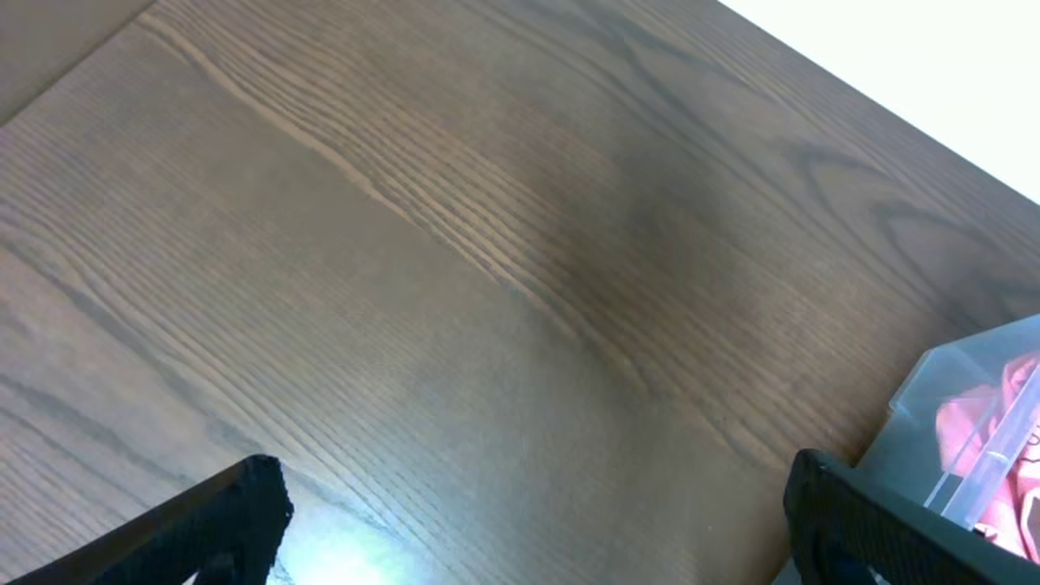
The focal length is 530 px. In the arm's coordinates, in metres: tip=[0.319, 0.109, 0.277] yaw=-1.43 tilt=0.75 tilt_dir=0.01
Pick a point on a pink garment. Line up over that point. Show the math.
Pink garment: pixel (959, 415)
Going straight down, the gripper lands at: (473, 455)
Gap right in the picture ≈ 0.307 m
Gap up in the picture ≈ 0.026 m
Picture right, in the arm's axes = (cos(yaw), sin(yaw)) = (cos(-1.43), sin(-1.43)) = (0.140, -0.990)
Picture up, in the arm's axes = (-sin(yaw), cos(yaw)) = (0.990, 0.140)
Move = gap right × picture right + gap up × picture up = 0.307 × (0.140, -0.990) + 0.026 × (0.990, 0.140) = (0.069, -0.300) m
Goal = tip + move = (0.319, 0.109) + (0.069, -0.300) = (0.388, -0.191) m
Distance to move = √(0.069² + (-0.300)²) = 0.308 m
Lined up before moving (within 0.02 m)? 0.308 ≥ 0.02, so no
